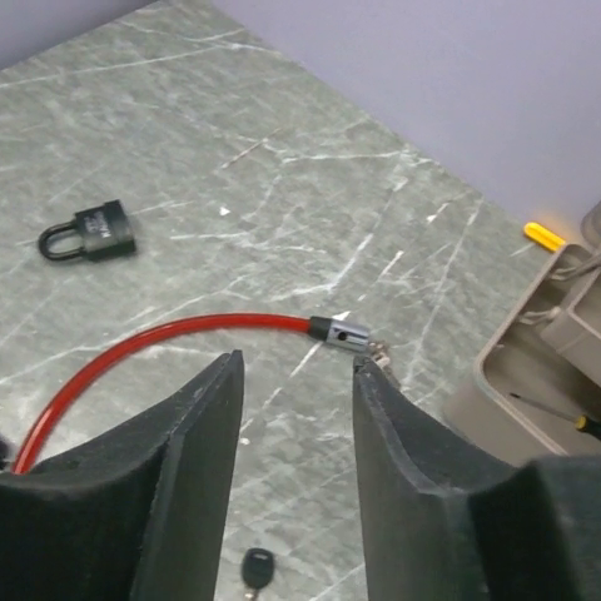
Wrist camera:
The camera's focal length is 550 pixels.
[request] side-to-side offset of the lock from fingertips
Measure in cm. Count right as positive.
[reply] -20.8
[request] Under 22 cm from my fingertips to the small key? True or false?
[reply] False.
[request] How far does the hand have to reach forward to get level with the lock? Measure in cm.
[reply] 31.7
